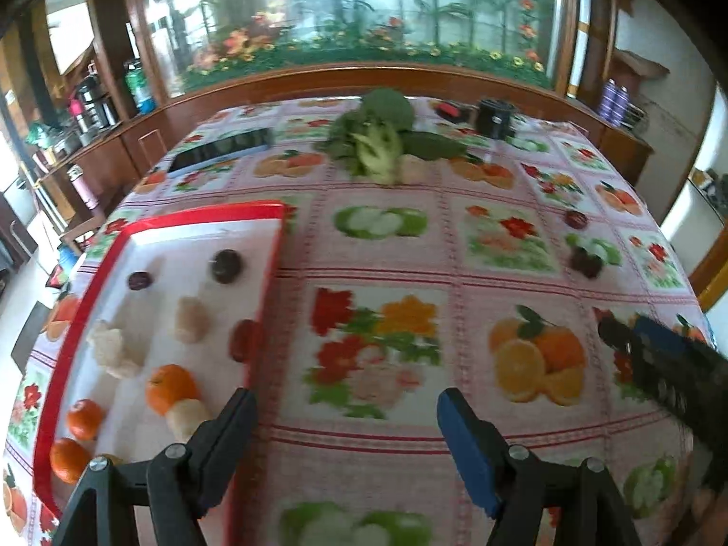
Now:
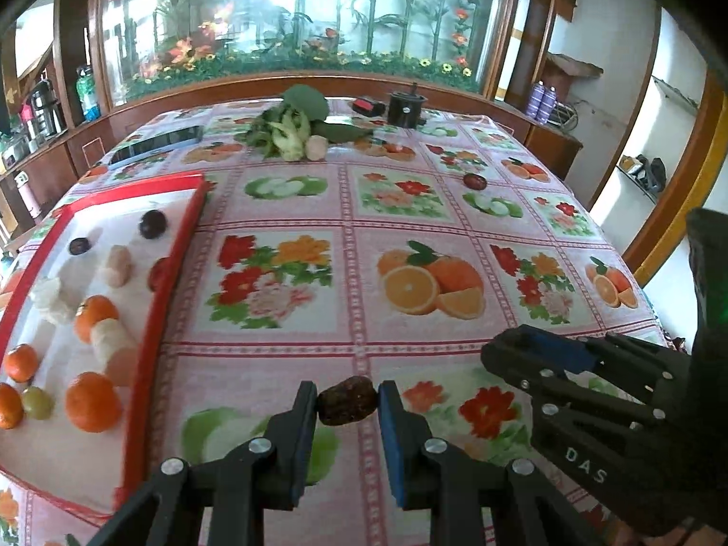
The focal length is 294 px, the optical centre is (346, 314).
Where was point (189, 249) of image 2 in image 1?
[274, 302]
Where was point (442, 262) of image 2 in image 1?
[550, 334]
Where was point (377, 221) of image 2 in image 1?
[486, 278]
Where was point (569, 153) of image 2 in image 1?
[640, 159]
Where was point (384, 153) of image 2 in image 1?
[482, 176]
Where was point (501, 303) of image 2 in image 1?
[598, 384]
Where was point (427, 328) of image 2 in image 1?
[533, 418]
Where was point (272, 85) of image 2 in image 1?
[338, 76]
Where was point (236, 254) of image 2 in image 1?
[331, 316]
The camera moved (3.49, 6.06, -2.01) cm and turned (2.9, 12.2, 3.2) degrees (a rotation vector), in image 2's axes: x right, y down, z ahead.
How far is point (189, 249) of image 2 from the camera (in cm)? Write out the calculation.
In image 1: (274, 302)
Lens distortion: too large to triangulate
Estimated depth ≈ 21.9 cm
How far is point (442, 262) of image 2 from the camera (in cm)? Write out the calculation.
In image 1: (550, 334)
Lens distortion: too large to triangulate
Estimated depth ≈ 23.3 cm
